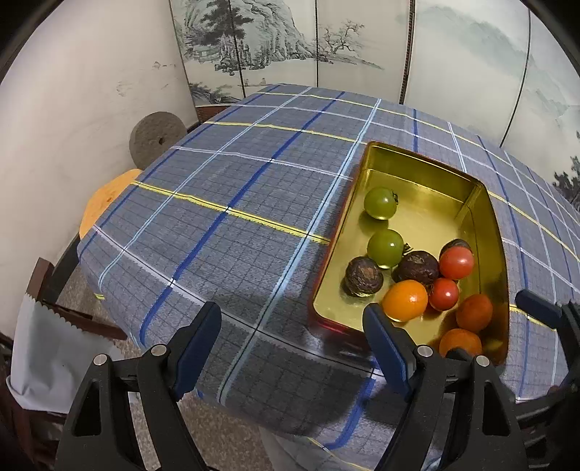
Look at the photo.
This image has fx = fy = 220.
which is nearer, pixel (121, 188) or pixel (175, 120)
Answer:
pixel (121, 188)
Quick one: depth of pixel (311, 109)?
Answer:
approx. 42.9 centimetres
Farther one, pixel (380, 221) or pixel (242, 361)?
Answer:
pixel (380, 221)
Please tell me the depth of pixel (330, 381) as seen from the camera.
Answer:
approx. 14.8 centimetres
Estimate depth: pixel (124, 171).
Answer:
approx. 113.7 centimetres
